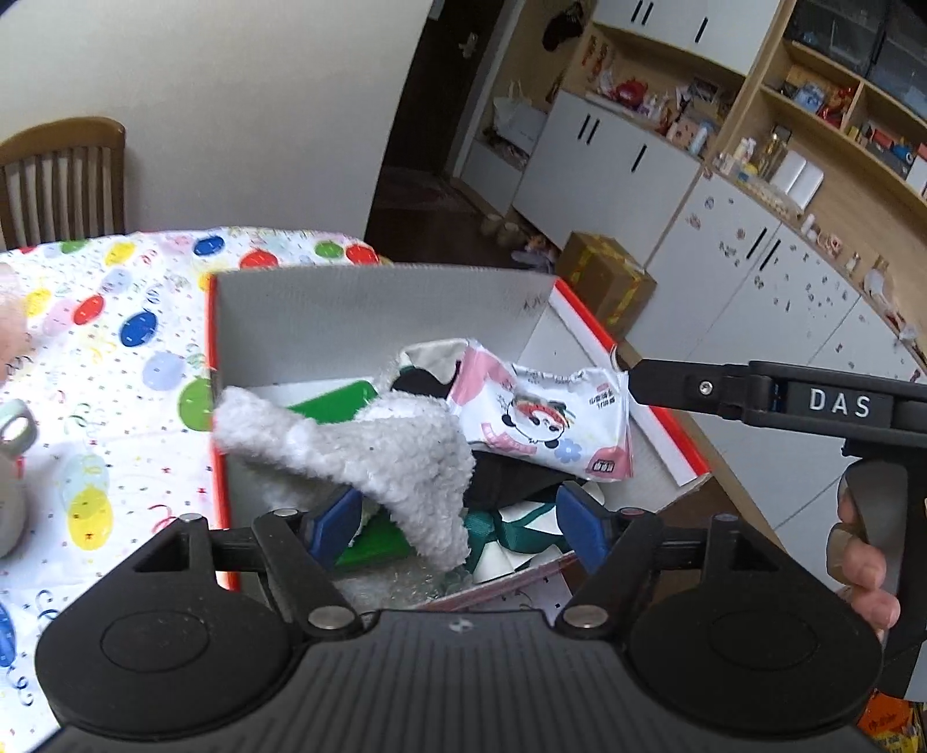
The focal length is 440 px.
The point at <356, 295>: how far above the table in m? About 0.080 m
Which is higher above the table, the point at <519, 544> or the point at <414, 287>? The point at <414, 287>
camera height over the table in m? About 0.255 m
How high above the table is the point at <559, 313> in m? About 0.081 m
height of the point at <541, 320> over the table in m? About 0.060 m
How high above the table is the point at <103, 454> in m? About 0.000 m
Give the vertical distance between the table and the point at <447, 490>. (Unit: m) About 0.099 m
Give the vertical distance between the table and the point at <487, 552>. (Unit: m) About 0.033 m
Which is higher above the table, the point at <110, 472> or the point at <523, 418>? The point at <523, 418>
